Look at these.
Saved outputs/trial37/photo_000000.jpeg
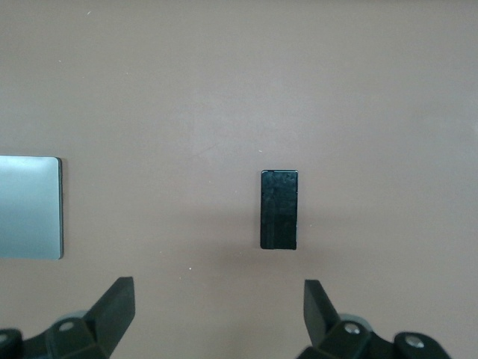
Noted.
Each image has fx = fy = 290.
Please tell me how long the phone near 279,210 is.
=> Approximately 15.6 cm.
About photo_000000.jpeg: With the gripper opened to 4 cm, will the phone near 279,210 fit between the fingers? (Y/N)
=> N.
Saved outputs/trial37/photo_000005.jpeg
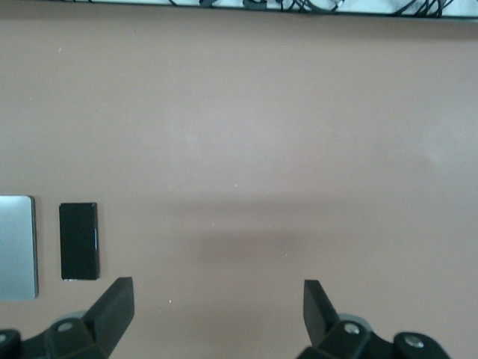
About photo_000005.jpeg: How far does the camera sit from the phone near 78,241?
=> Approximately 57.9 cm.
